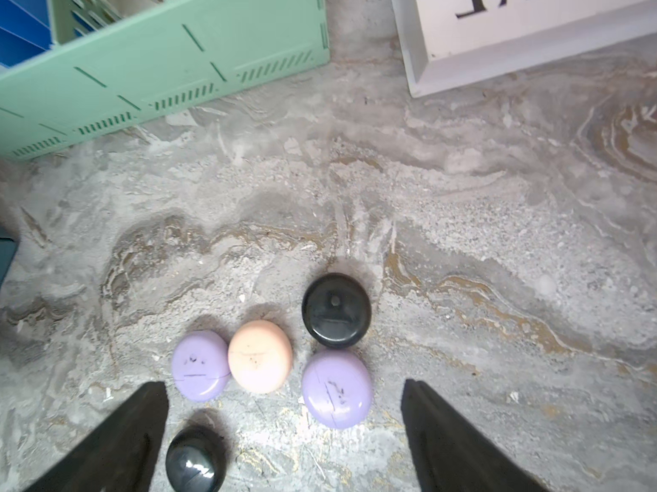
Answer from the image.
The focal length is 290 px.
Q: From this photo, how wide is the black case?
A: about 0.049 m
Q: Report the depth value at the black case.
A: about 0.199 m
